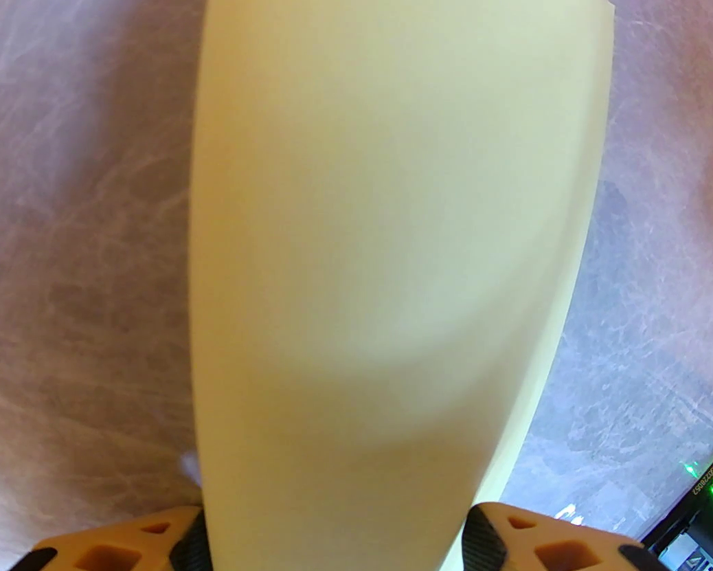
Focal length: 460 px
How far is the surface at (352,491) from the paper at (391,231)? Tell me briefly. Straight-line distance, the surface at (352,491) to the paper at (391,231): 0.040m.
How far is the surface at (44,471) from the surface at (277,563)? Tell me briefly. Straight-line distance, the surface at (44,471) to the surface at (277,563): 0.049m.
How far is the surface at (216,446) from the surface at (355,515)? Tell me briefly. Straight-line distance, the surface at (216,446) to the surface at (355,515): 0.026m.
